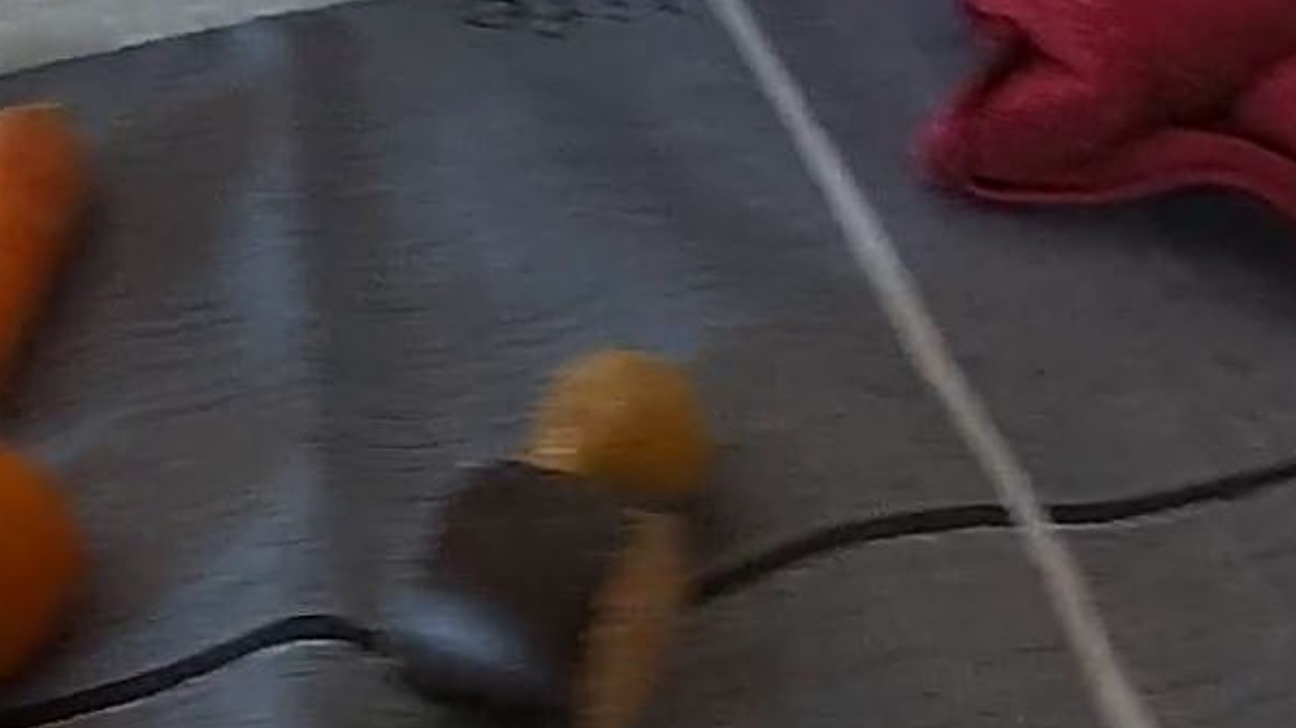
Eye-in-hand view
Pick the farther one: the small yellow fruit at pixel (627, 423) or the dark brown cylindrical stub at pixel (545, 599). small yellow fruit
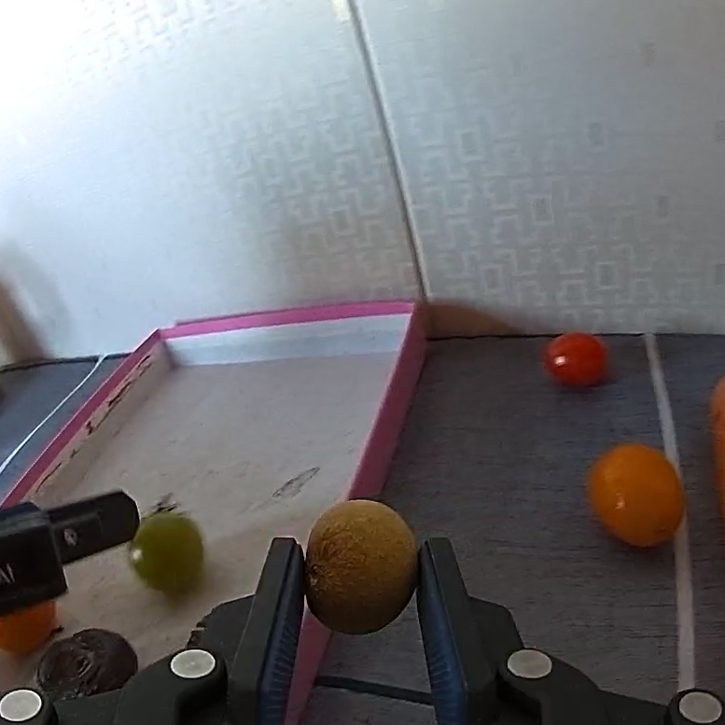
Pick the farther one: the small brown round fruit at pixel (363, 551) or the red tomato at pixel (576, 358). red tomato
